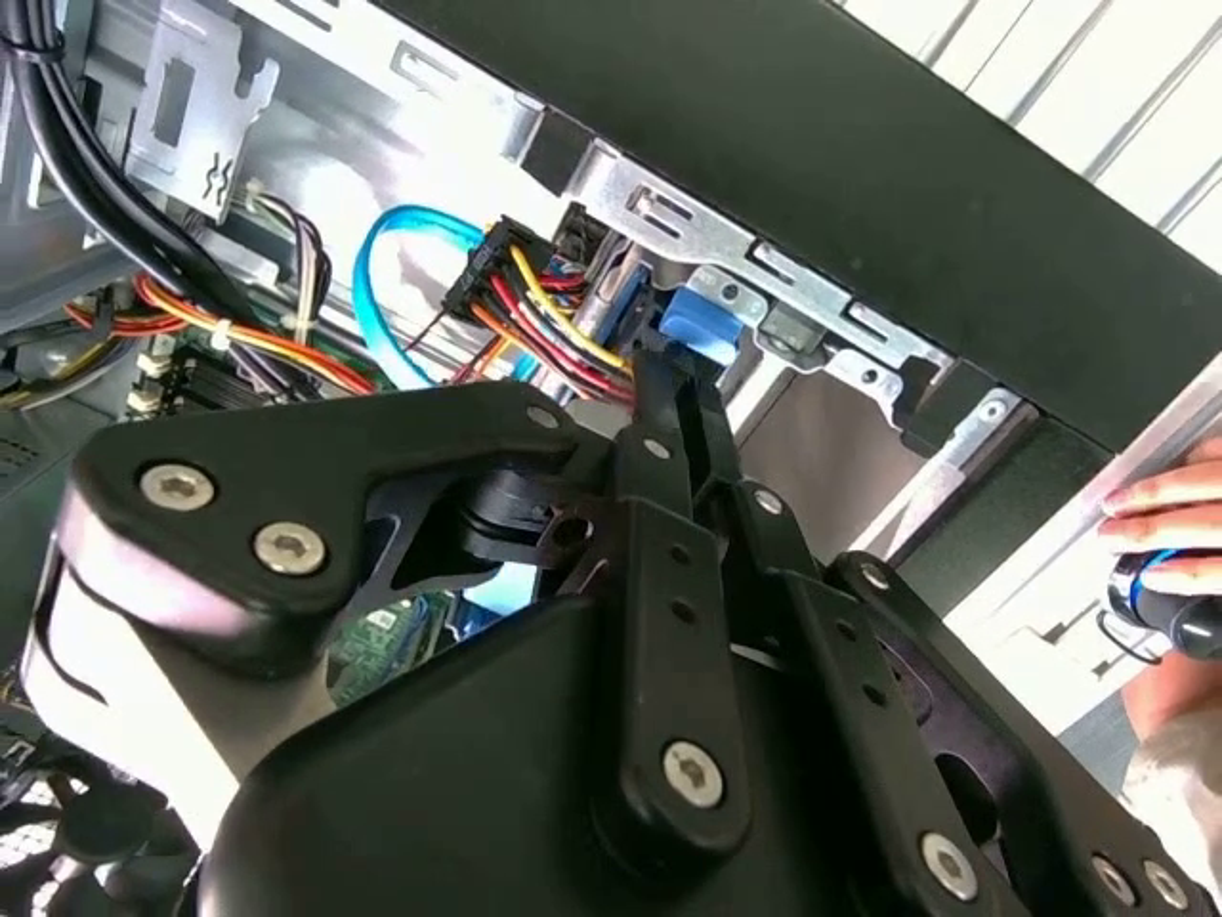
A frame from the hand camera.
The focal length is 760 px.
How much is the width of the blue bracket in cm? Round it. Don't use digits.
one centimetre

How far away does the blue bracket sit from the point where this was shot in cm? Round it. Don't use digits.
sixteen centimetres

